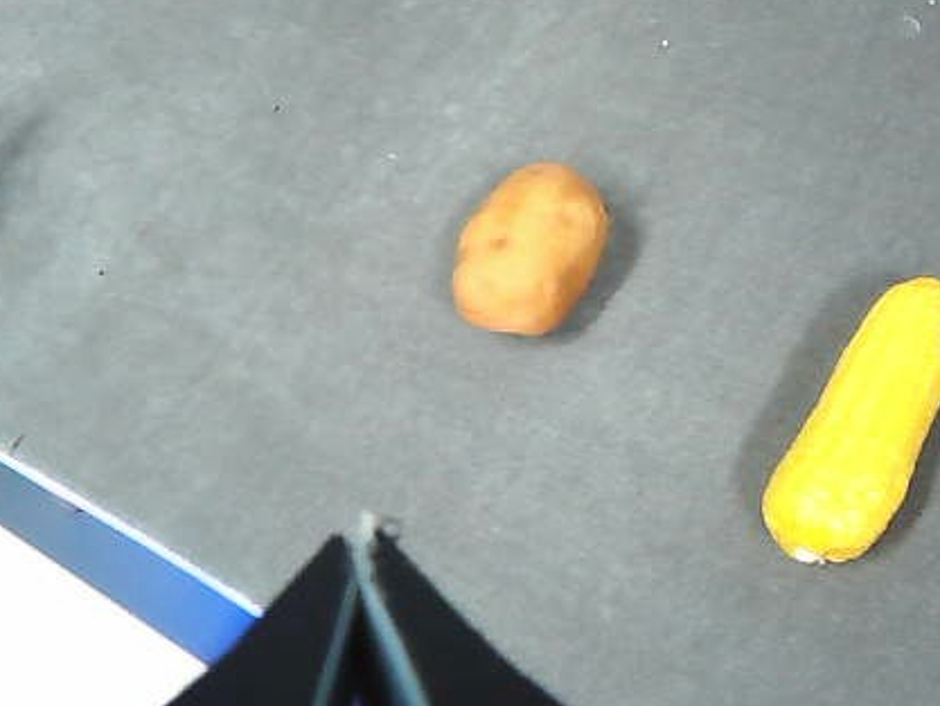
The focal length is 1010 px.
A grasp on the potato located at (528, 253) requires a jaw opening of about 0.06 m.
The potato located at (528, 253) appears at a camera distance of 0.45 m.
